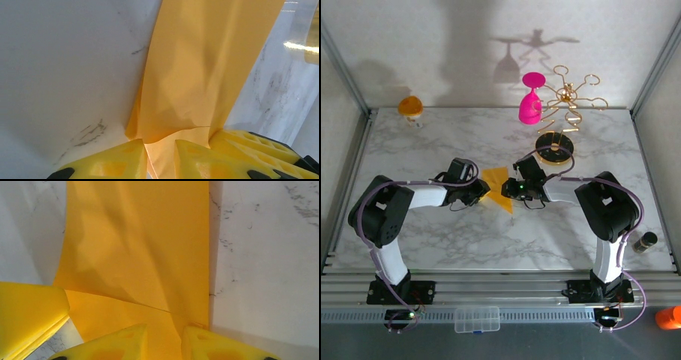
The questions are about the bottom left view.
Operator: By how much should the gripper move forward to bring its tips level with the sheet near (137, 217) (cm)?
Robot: about 3.3 cm
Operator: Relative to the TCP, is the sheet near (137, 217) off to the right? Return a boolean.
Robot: false
